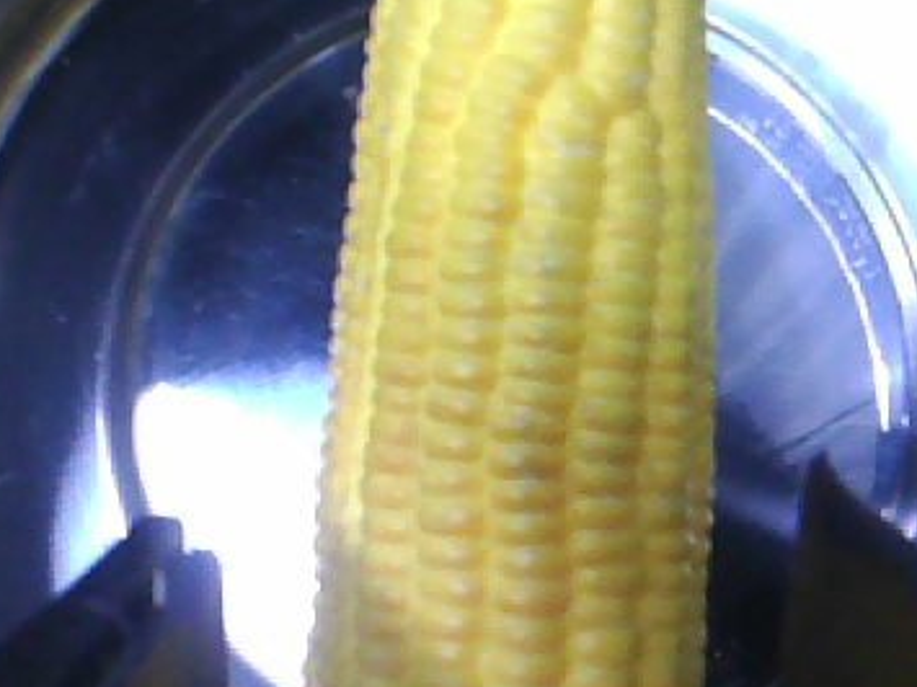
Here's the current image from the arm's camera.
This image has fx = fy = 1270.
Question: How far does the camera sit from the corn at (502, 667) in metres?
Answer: About 0.109 meters.

